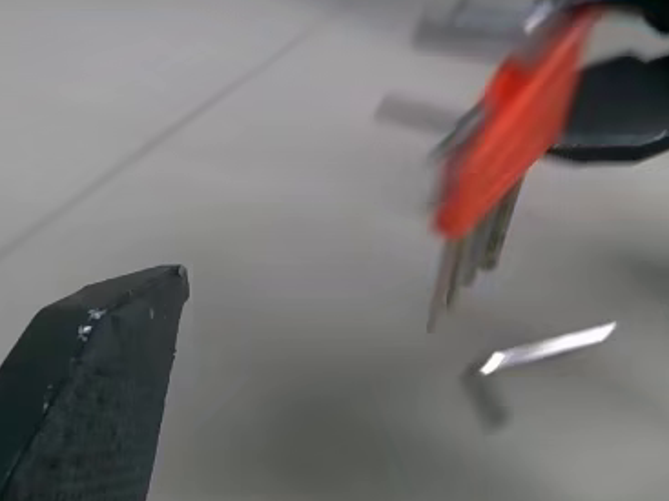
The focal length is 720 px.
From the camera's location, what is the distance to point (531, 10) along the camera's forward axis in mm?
117

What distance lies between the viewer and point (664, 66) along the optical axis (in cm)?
16.2

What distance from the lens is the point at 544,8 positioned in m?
0.117

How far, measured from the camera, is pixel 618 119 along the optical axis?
148 mm

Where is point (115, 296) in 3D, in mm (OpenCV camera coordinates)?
(-24, 5, 81)

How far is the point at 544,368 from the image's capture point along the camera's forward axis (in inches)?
10.20

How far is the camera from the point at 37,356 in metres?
0.070

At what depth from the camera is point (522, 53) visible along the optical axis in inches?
4.43

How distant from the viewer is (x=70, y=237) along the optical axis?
0.286 m

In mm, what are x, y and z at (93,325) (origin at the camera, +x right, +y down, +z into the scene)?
(-24, 8, 74)

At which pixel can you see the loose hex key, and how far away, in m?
(544,350), 0.265 m
